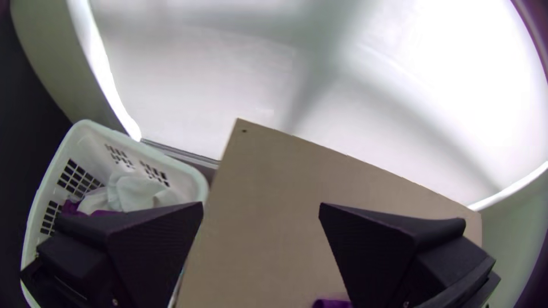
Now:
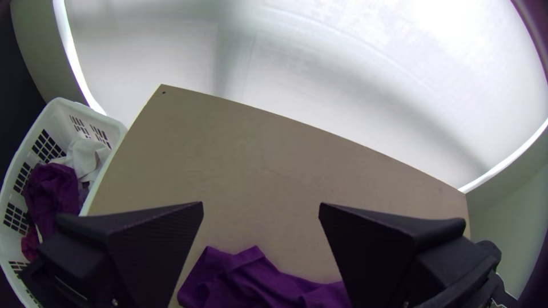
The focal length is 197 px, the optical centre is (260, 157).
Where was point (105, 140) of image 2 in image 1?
[163, 180]
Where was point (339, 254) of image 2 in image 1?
on the gripper
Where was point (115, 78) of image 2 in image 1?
[157, 97]
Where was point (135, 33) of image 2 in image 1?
[196, 51]
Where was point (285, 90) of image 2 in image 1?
[360, 128]
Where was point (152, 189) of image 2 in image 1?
[259, 251]
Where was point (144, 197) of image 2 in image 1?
[251, 261]
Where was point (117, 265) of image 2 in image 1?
on the gripper
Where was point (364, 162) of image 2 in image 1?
[418, 195]
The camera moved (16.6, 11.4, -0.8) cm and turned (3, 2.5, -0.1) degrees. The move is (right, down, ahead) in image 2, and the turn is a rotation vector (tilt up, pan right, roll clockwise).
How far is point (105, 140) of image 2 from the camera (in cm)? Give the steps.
In image 1: (163, 180)
Lens distortion: too large to triangulate
Estimated depth ~ 39.1 cm
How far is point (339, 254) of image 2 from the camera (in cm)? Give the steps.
In image 1: it moves with the camera, so can't triangulate
Estimated depth ~ 8.3 cm
